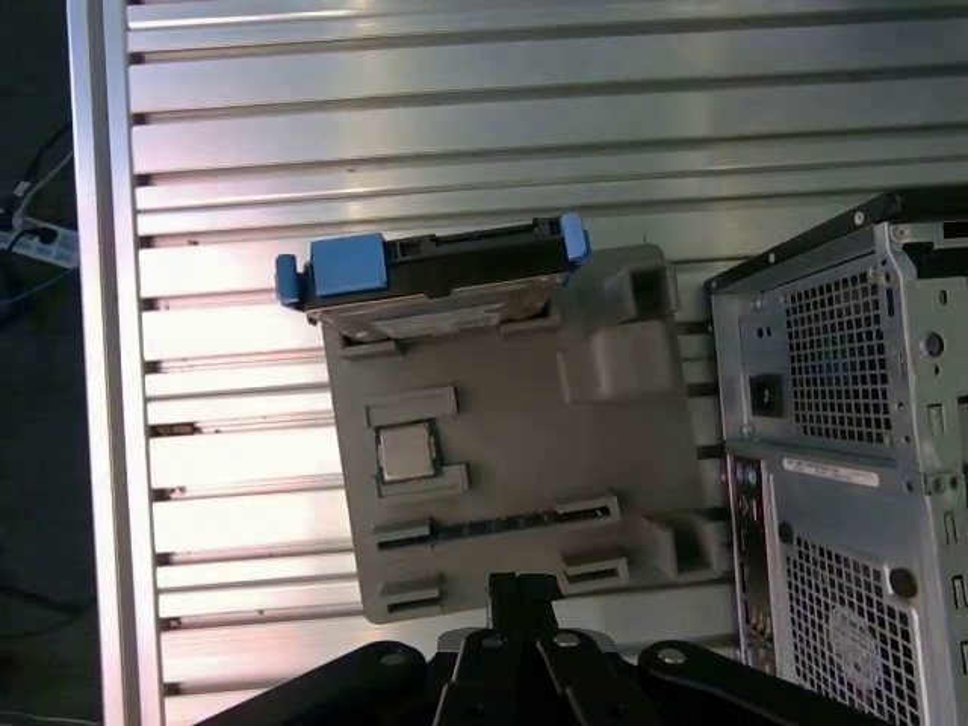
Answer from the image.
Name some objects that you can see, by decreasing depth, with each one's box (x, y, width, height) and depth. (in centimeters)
1. white power strip: [0, 218, 79, 51], 118.9 cm
2. silver computer case: [709, 206, 259, 518], 27.1 cm

